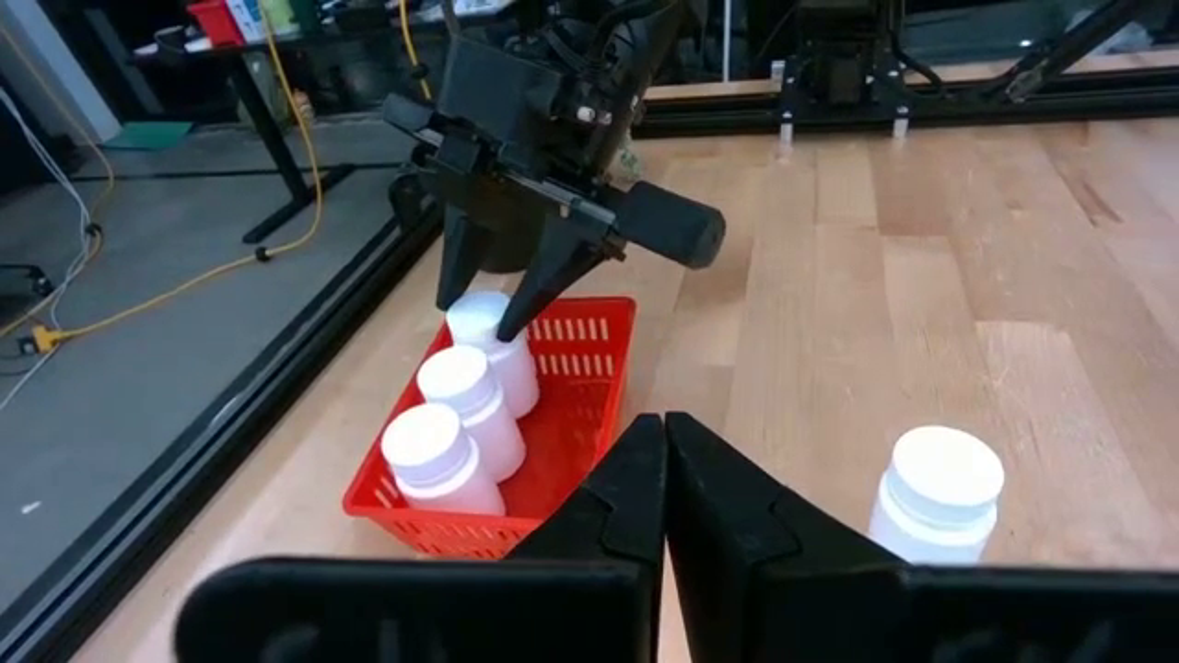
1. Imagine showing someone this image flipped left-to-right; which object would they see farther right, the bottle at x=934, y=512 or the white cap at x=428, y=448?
the white cap
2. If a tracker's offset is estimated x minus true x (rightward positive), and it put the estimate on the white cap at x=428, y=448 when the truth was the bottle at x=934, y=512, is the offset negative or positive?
negative
